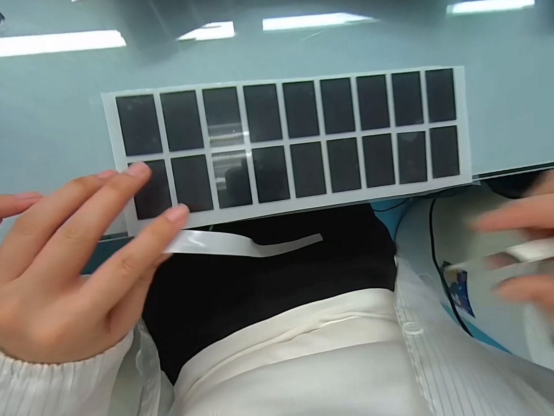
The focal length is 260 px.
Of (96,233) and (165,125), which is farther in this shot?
(165,125)

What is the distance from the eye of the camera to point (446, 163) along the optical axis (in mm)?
215

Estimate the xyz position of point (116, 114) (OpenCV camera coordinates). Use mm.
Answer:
(-109, -63, 177)

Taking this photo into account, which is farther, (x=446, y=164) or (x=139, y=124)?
(x=446, y=164)

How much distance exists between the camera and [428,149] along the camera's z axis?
0.694 ft

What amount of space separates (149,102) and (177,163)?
45 mm

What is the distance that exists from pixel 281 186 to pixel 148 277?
4.33 inches

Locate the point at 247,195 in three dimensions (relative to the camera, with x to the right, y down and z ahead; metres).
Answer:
(-0.022, -0.009, 0.194)

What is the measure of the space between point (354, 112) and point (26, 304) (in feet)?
0.75

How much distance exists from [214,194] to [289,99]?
0.09 metres

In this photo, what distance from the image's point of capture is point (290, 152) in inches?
7.75

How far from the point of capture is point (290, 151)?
0.645 ft

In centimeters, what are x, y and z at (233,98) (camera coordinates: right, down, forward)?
(-3.1, -7.9, 18.8)

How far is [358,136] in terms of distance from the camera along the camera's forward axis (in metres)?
0.20

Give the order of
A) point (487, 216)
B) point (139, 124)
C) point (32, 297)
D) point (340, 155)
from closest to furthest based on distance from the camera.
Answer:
1. point (32, 297)
2. point (487, 216)
3. point (139, 124)
4. point (340, 155)

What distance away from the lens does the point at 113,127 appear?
0.578 feet

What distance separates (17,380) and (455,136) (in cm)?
32.6

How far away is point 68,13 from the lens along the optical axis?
186 millimetres

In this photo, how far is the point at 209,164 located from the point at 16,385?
15.7cm

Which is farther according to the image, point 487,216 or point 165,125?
point 165,125

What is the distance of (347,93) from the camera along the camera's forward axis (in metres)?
0.20

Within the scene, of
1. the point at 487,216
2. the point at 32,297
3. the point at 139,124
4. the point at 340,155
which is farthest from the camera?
the point at 340,155

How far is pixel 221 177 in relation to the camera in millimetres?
190
